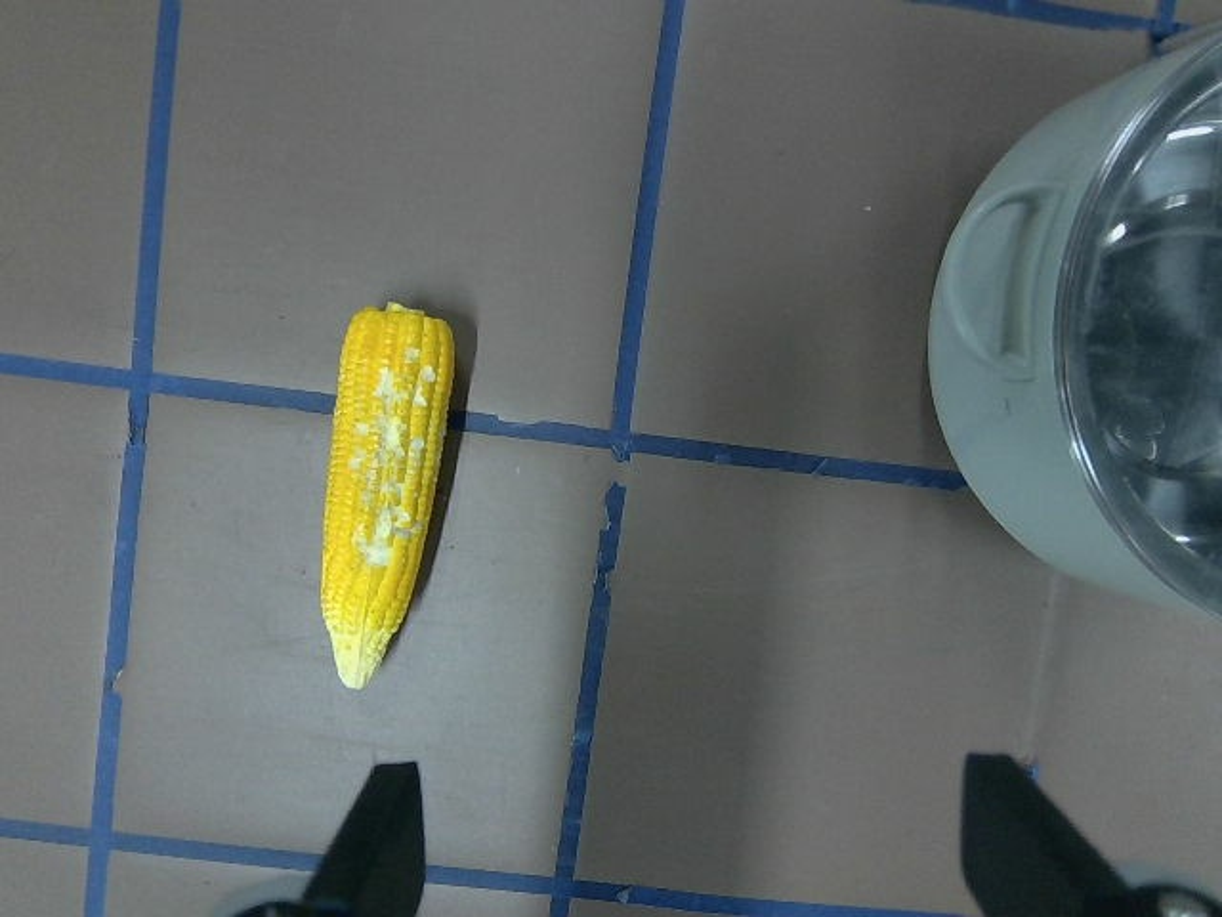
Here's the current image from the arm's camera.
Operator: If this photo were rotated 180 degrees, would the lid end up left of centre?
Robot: Yes
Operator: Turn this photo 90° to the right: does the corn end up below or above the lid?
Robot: Above
